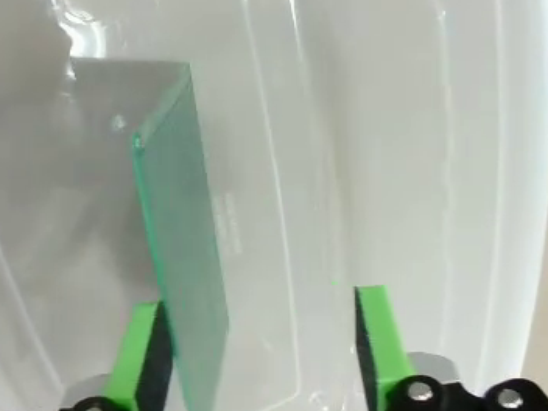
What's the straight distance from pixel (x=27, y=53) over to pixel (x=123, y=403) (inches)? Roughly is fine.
about 5in
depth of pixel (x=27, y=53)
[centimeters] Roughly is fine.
about 18cm
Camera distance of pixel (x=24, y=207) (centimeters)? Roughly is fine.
about 20cm
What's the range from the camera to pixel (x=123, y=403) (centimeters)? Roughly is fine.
about 11cm
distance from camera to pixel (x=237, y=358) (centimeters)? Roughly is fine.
about 27cm
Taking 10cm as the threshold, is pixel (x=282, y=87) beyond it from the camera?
yep
